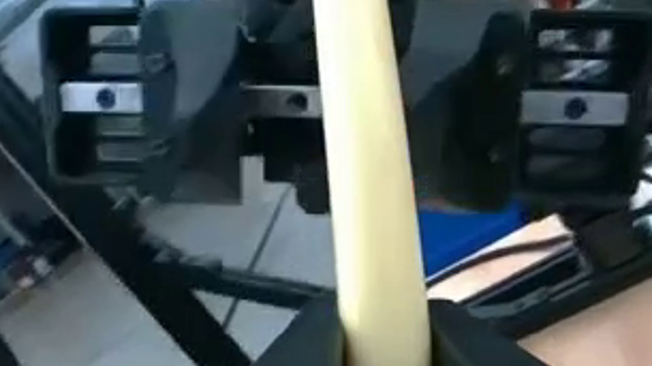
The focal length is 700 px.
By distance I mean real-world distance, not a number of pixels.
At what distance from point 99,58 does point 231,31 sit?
0.167 ft

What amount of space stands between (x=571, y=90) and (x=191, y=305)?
1.641 feet

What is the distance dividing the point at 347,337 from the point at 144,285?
0.57 meters

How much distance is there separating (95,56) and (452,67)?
0.11 m

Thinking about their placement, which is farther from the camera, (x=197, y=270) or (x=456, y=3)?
(x=197, y=270)

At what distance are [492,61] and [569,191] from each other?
5.2 cm

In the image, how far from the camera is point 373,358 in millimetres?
86

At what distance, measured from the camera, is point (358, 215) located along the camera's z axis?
0.298 ft

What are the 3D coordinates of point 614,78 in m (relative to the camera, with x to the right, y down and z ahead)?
(0.084, -0.031, 0.205)

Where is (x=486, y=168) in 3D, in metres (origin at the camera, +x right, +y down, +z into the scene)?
(0.046, -0.004, 0.198)

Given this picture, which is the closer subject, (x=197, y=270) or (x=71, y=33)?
(x=71, y=33)

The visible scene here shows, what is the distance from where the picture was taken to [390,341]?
0.09m

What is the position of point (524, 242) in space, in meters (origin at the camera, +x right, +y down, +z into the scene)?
(0.210, 0.064, 0.734)

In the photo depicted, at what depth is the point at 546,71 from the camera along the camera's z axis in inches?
8.13

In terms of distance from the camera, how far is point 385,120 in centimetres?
9.5

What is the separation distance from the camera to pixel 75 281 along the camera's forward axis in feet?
16.56

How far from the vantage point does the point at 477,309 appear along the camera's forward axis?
63.7cm

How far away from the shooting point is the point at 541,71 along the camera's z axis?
0.678ft

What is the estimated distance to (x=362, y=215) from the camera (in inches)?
3.56

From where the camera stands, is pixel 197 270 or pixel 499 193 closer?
pixel 499 193
